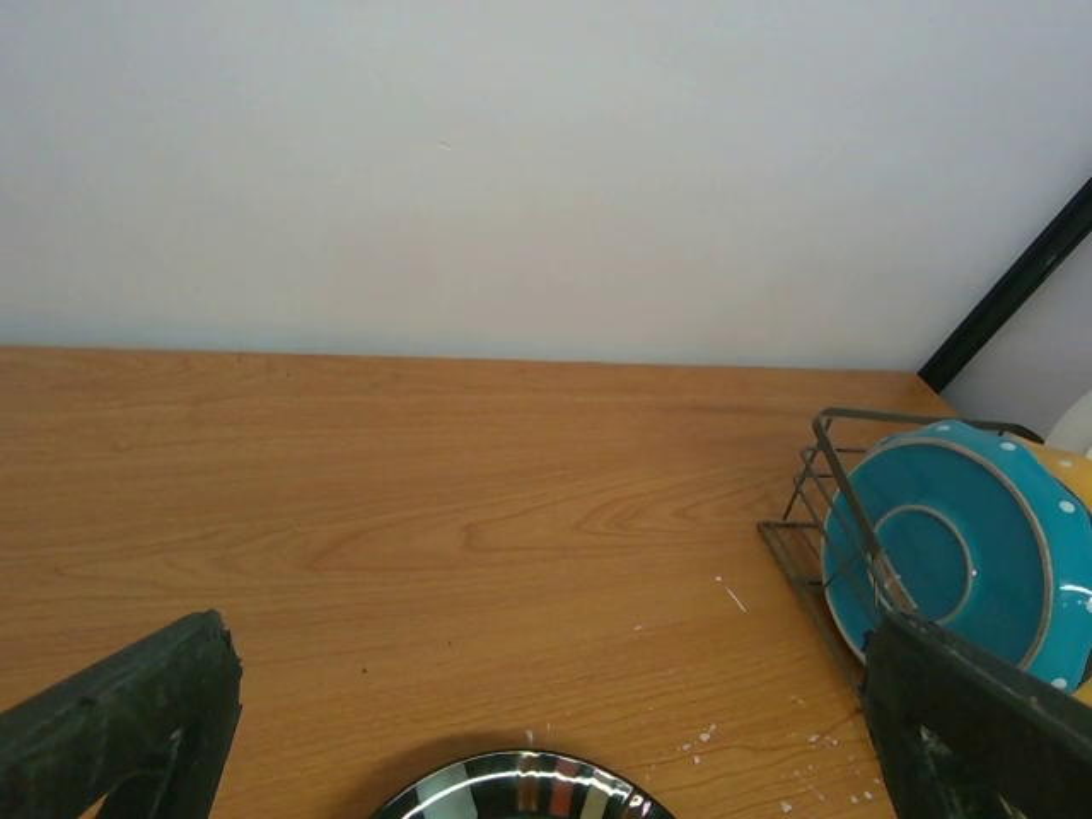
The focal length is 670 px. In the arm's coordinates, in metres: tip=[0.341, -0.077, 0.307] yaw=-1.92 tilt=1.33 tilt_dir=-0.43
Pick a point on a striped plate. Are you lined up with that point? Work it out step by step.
Striped plate: pixel (505, 784)
Where the gripper would land, going straight down: below the picture
Gap right in the picture ≈ 0.060 m
Gap up in the picture ≈ 0.091 m
Picture right, in the arm's axes = (cos(yaw), sin(yaw)) = (cos(-1.92), sin(-1.92)) = (-0.342, -0.940)
Picture up, in the arm's axes = (-sin(yaw), cos(yaw)) = (0.940, -0.342)
Move = gap right · picture right + gap up · picture up = 0.060 · (-0.342, -0.940) + 0.091 · (0.940, -0.342) = (0.065, -0.088) m
Goal = tip + move = (0.341, -0.077) + (0.065, -0.088) = (0.406, -0.165) m
Distance to move = √(0.065² + (-0.088)²) = 0.109 m
Lined up (within 0.02 m)? 0.109 ≥ 0.02, so no
